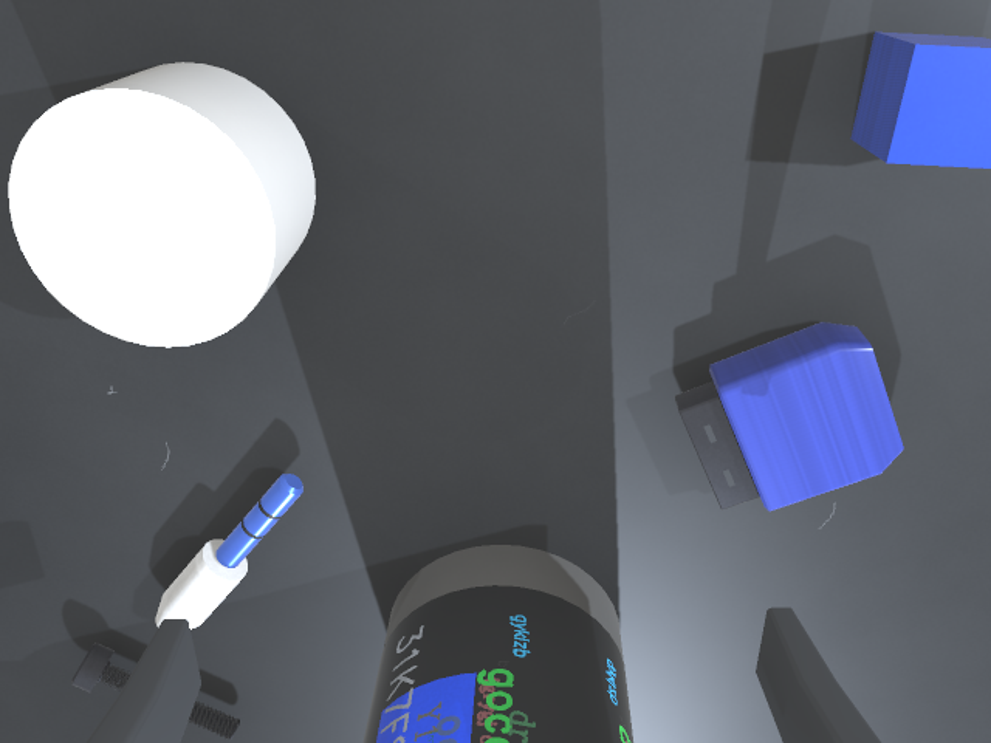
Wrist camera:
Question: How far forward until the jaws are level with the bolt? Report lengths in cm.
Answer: 4.6

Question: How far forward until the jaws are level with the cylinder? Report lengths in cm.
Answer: 2.1

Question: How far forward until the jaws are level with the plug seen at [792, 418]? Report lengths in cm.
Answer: 3.0

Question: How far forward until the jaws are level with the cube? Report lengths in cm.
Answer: 2.3

